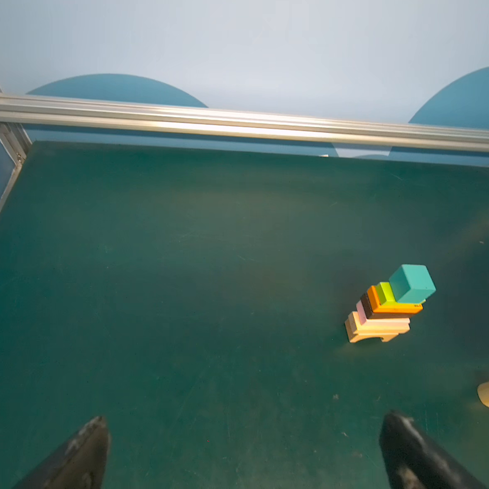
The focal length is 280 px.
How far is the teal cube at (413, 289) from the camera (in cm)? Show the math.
Actual size ≈ 4.7 cm
Edges: (403, 264), (419, 303)
Size in the image = sqrt((419 - 403)^2 + (303 - 264)^2) = 42 px
Distance from the camera = focal length * actual size / size in the image = 280 * 4.7 / 42 = 31.3 cm
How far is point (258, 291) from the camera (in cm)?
41.9
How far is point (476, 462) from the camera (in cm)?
33.9
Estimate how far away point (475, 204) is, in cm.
58.5
